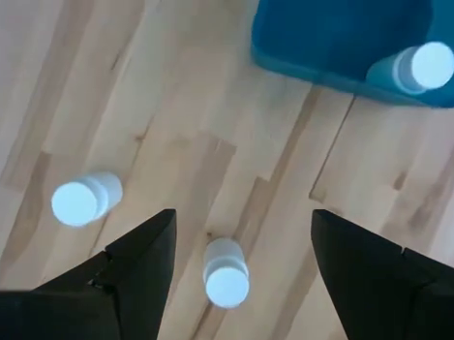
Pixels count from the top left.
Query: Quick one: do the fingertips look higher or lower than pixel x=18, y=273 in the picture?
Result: higher
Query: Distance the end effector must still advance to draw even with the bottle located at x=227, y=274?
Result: approx. 0.115 m
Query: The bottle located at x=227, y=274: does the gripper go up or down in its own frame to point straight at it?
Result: down
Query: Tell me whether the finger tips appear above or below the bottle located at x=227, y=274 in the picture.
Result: above
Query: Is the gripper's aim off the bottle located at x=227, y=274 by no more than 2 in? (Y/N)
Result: N
